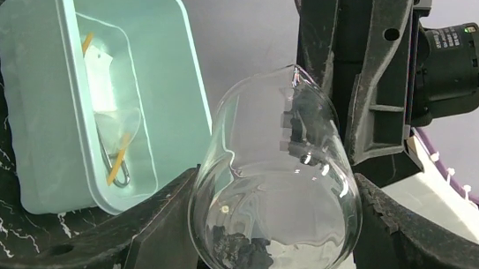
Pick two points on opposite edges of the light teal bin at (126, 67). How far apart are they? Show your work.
Actual size ~ 23.0 cm
Opposite edges: (4, 87), (196, 57)
Apparent size = sqrt((196 - 4)**2 + (87 - 57)**2) = 194 px
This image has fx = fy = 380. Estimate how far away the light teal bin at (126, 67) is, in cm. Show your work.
Depth = focal length * actual size / apparent size = 380 * 23.0 / 194 = 45.1 cm
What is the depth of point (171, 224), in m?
0.098
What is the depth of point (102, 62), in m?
0.564
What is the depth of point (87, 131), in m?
0.339
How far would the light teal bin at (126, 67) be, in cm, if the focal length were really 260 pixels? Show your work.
Depth = focal length * actual size / apparent size = 260 * 23.0 / 194 = 30.8 cm
